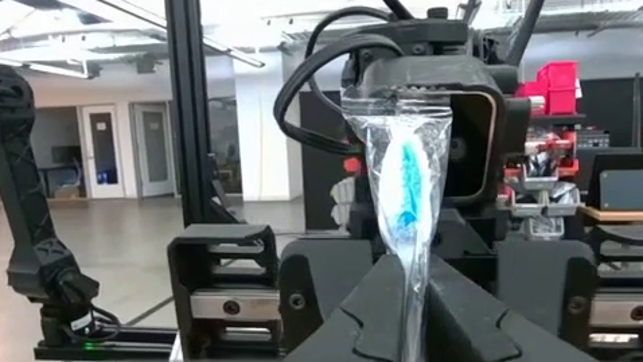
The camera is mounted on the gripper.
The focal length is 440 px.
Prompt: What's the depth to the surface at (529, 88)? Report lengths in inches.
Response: approximately 80.1 inches

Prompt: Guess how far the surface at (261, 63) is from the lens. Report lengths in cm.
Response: approximately 539.8 centimetres

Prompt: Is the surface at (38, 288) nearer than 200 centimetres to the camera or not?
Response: yes

